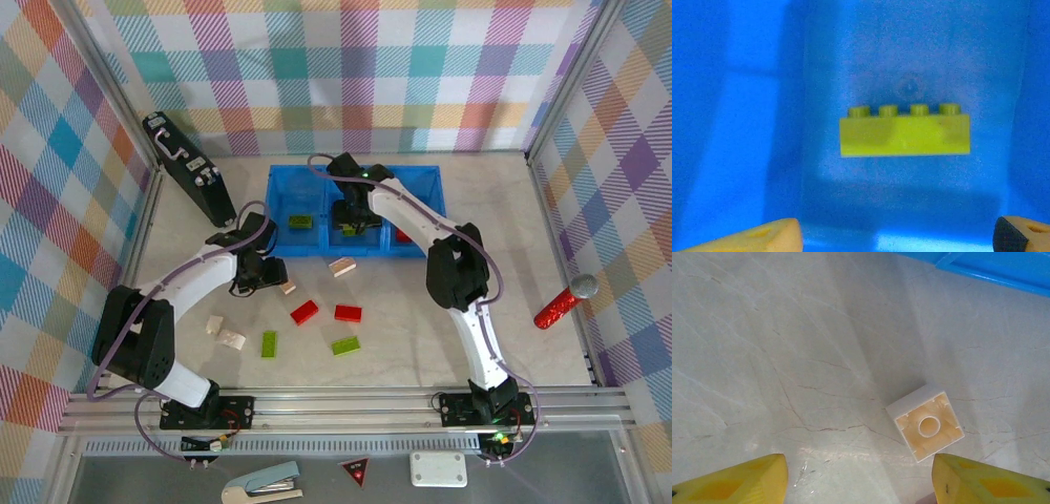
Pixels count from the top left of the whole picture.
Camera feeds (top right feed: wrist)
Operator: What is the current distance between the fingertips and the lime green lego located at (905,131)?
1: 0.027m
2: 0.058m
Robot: 2
